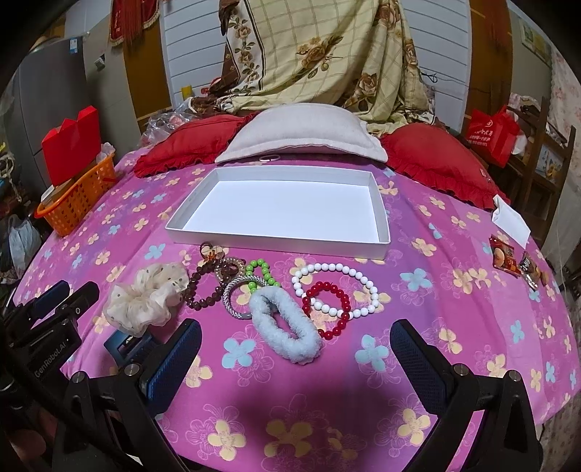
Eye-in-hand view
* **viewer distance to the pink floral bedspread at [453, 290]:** 237 mm.
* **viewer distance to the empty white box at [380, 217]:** 326 mm.
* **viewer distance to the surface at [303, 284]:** 271 mm.
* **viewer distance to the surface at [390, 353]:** 196 mm.
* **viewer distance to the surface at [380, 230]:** 319 mm.
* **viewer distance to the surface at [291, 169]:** 430 mm.
